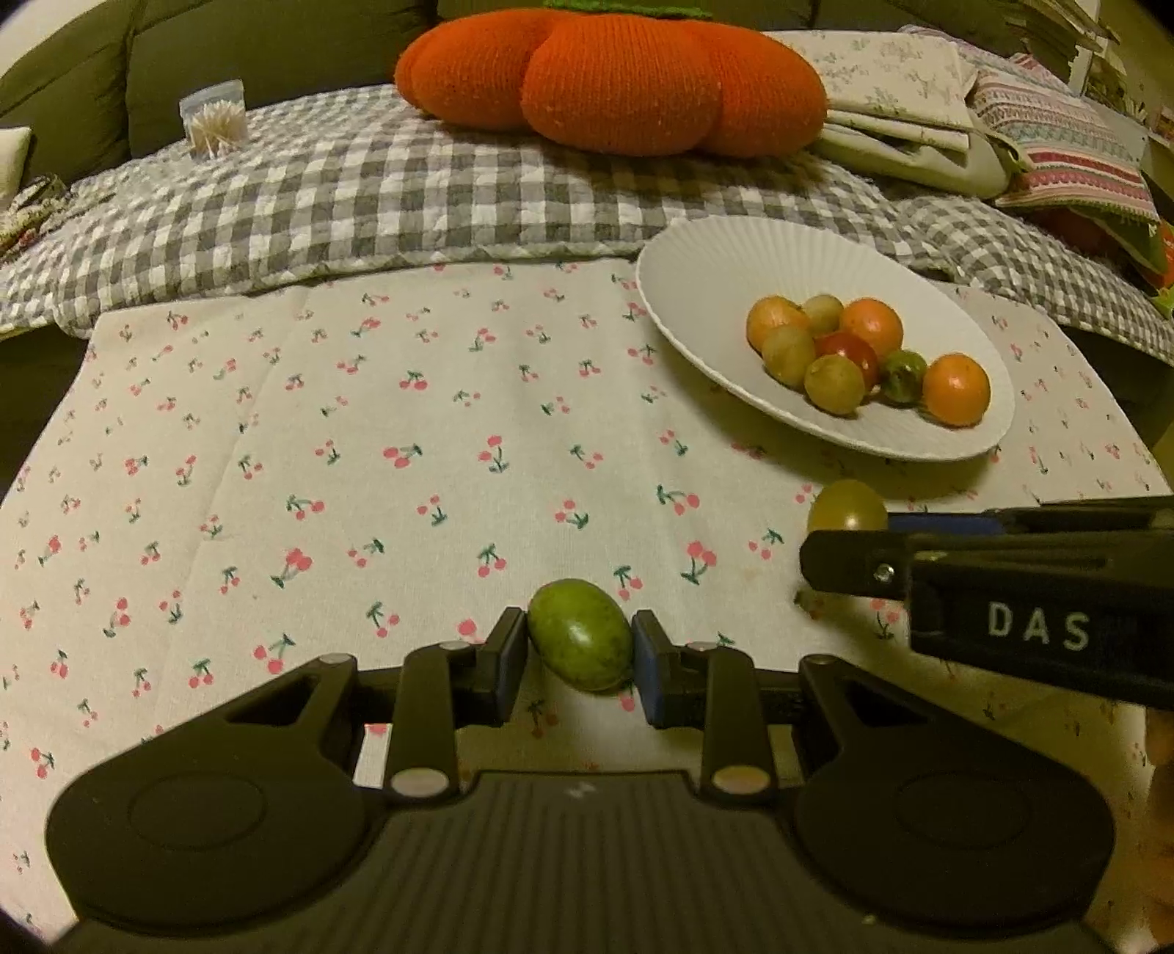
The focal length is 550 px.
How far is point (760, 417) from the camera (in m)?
0.24
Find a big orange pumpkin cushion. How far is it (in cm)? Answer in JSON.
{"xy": [617, 81], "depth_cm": 26.1}
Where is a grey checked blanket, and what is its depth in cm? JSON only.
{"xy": [367, 191], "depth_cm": 29.8}
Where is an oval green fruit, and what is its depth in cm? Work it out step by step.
Location: (582, 643)
Edges: (580, 579), (580, 691)
Apparent size = 691 - 579 = 112 px
True size ≈ 3.1 cm
Distance = focal length · true size / apparent size = 550 · 3.1 / 112 = 15.2 cm
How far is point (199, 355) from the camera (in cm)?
26.7
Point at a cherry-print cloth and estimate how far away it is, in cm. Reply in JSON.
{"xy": [367, 456], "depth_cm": 22.0}
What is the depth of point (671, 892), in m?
0.04
